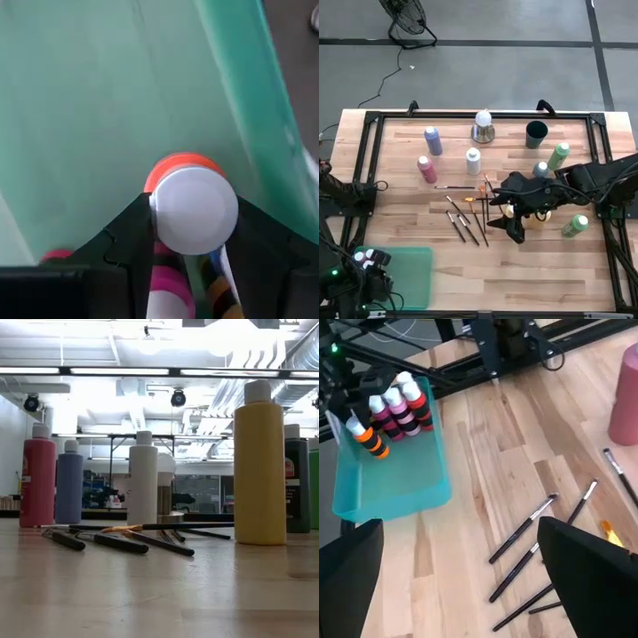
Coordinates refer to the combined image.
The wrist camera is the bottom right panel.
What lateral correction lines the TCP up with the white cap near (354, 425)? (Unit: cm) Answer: Maybe 14.8 cm to the left.
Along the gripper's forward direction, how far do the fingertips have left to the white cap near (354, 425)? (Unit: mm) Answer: Roughly 366 mm ahead of the tips.
